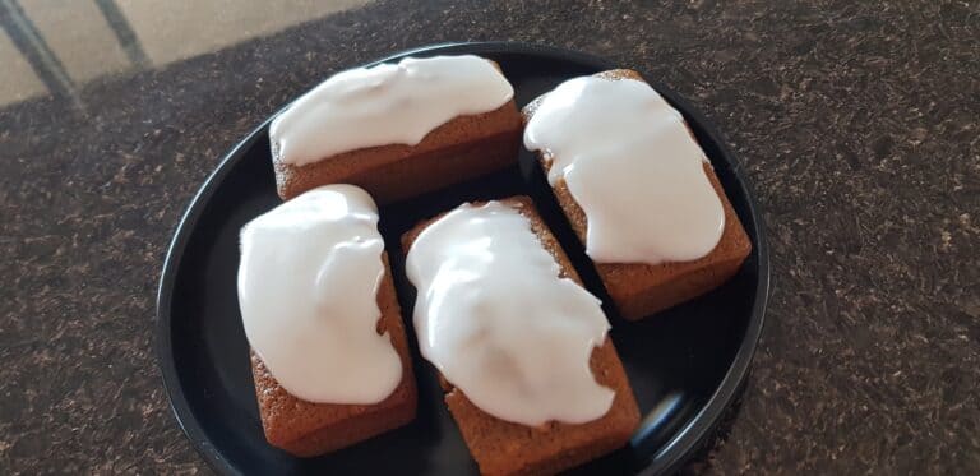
Input: how long the mini loaf cake at (323, 323) in real life
[A] 86mm [B] 143mm
Output: [A]
Input: how wide would u say the mini loaf cake at (323, 323) is
[A] 52mm [B] 25mm [C] 6mm [D] 12mm
Output: [A]
Input: What's the range from the camera to the white icing at (387, 106)?
[A] 395mm [B] 257mm
Output: [A]
